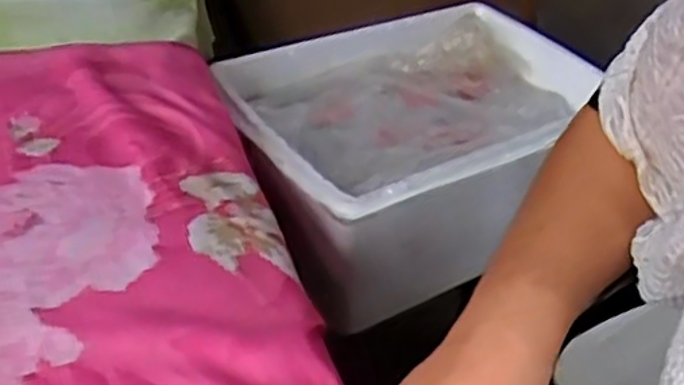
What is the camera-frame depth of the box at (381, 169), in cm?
76.4
